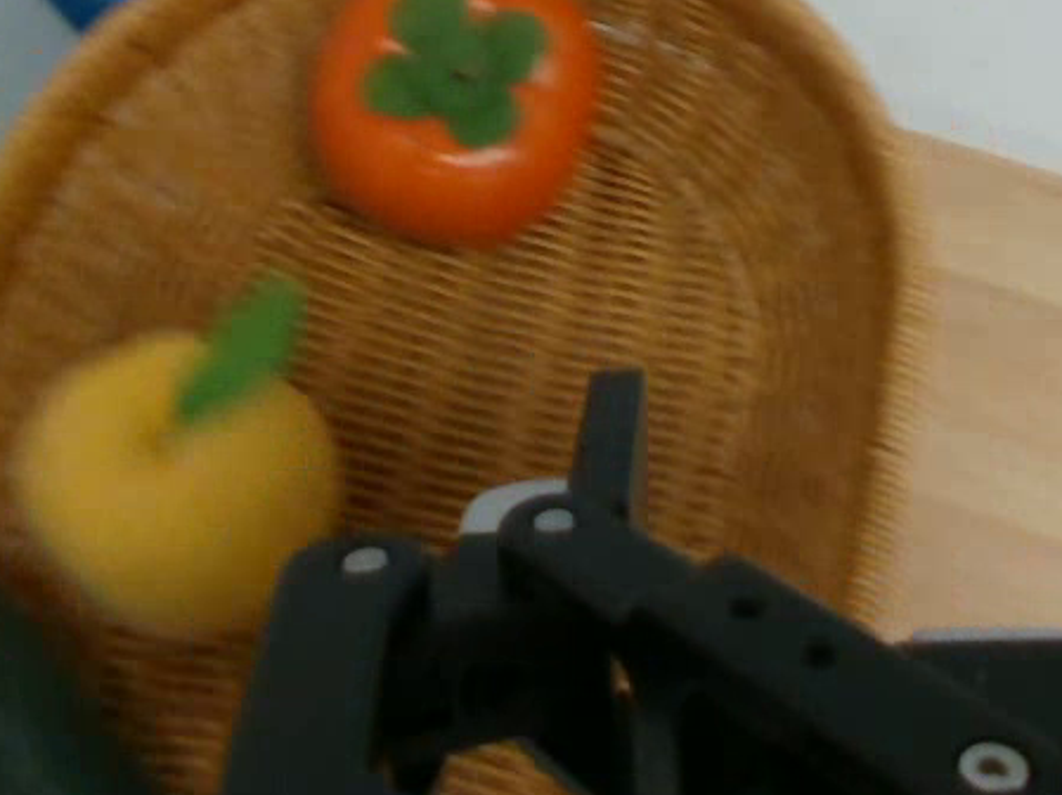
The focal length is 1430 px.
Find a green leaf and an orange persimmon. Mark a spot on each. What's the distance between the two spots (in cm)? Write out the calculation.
Green leaf: pixel (254, 339), depth ≈ 38.7 cm
Orange persimmon: pixel (452, 114), depth ≈ 40.7 cm
Difference in the image plane ≈ 8.0 cm
Depth difference = 40.7 − 38.7 = 2.0 cm
Total distance = √(difference in the image plane² + depth difference²) = √(8.0² + 2.0²) = 8.2 cm
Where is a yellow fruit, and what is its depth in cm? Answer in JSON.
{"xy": [173, 521], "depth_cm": 35.9}
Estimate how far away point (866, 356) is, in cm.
39.3
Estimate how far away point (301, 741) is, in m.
0.10
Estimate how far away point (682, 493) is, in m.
0.43
